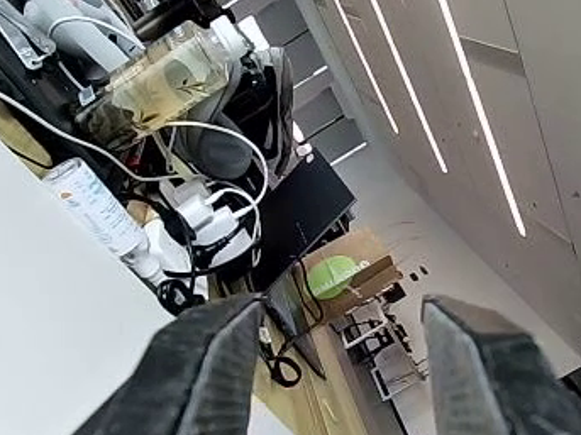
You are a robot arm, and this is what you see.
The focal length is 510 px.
Prompt: Can u tell how long the bottle at <183, 68> is
Use m. No need to be exact. Digits only.
Response: 0.18

Prompt: Depth reading at the bottle at <183, 68> in m? No need to be exact. Digits only.
Response: 0.50

